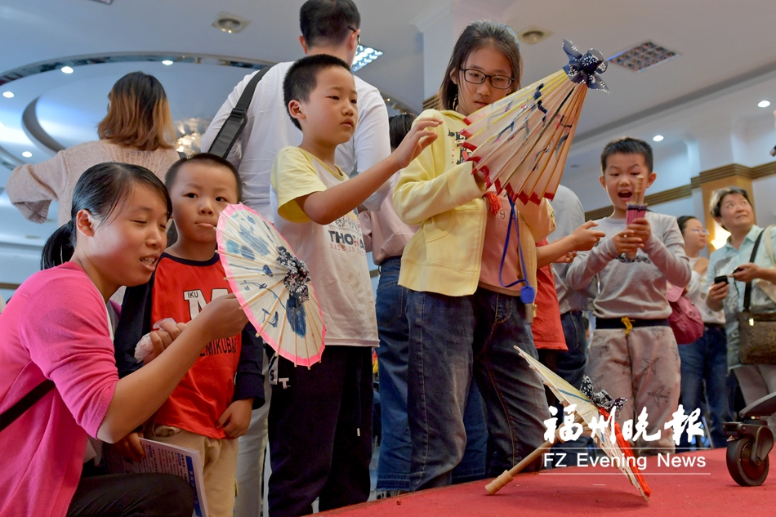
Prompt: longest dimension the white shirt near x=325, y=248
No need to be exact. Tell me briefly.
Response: Around 0.5 m, longest side.

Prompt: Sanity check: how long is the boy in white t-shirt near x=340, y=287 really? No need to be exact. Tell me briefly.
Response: Roughly 1.2 m.

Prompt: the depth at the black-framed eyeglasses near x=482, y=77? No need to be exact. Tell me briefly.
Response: Around 2.6 m.

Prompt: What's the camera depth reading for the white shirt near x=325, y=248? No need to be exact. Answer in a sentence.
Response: Its depth is about 2.5 m.

